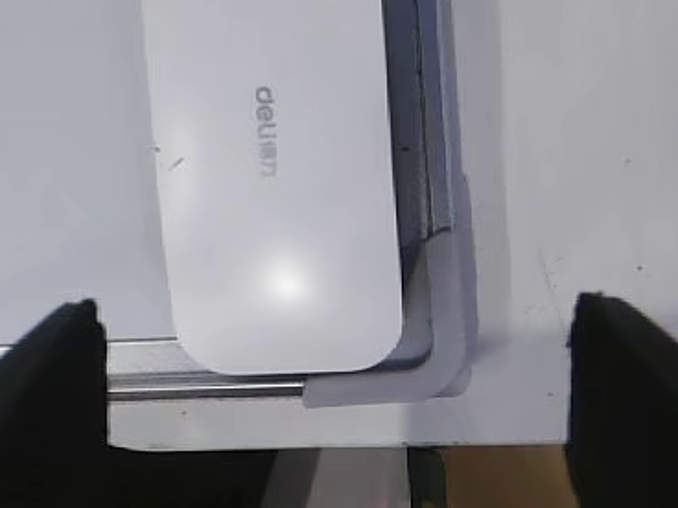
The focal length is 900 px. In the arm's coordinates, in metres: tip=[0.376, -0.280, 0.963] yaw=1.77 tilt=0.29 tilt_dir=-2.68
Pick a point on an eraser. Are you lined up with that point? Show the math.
Eraser: pixel (268, 192)
Spot straight below the gripper: (357, 208)
Gap right in the picture ~ -0.023 m
Gap up in the picture ~ 0.005 m
Picture right, in the arm's axes = (cos(yaw), sin(yaw)) = (cos(1.77), sin(1.77)) = (-0.198, 0.980)
Picture up, in the arm's axes = (-sin(yaw), cos(yaw)) = (-0.980, -0.198)
Move = gap right * picture right + gap up * picture up = -0.023 * (-0.198, 0.980) + 0.005 * (-0.980, -0.198) = (0.000, -0.024) m
Target = tip + move = (0.376, -0.280) + (0.000, -0.024) = (0.376, -0.304) m
Length of the move = sqrt(0.000**2 + (-0.024)**2) = 0.024 m
Lined up (within 0.02 m)? 0.024 >= 0.02, so no
